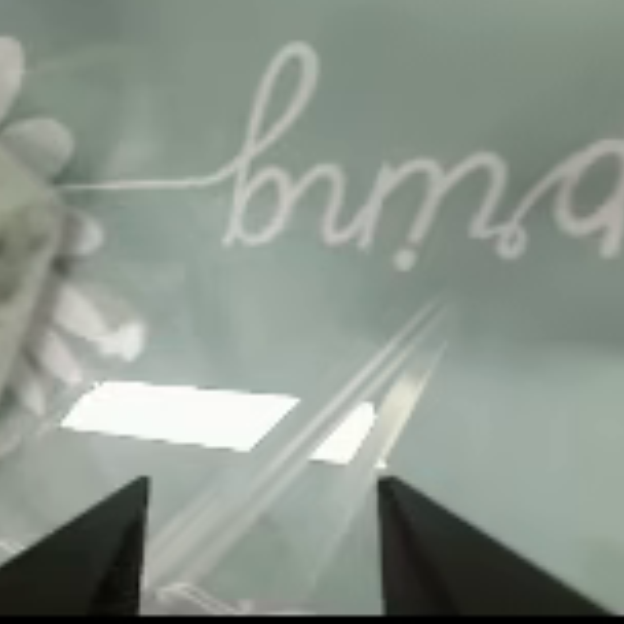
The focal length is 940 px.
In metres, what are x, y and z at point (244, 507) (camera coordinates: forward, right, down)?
(0.238, -0.017, 0.050)

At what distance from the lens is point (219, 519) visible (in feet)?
0.80

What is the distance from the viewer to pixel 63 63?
0.20m

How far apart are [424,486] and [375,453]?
0.50 inches

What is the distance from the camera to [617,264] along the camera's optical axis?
0.16 m

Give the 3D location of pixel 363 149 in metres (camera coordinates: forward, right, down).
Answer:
(0.175, 0.009, -0.030)

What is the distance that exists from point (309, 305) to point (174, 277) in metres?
0.04

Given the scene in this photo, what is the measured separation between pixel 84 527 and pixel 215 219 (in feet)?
0.23

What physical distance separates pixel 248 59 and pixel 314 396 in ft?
0.24

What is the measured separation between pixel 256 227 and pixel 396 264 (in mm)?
32

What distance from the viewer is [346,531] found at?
224 millimetres

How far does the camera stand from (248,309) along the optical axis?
0.678 ft

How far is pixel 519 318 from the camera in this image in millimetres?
175

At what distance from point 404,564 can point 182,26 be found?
11.0 cm

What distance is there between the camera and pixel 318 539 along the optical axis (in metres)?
0.23

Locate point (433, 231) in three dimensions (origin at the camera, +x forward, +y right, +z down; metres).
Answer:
(0.176, 0.022, -0.015)

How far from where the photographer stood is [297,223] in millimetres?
190

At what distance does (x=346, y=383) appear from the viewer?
0.664ft
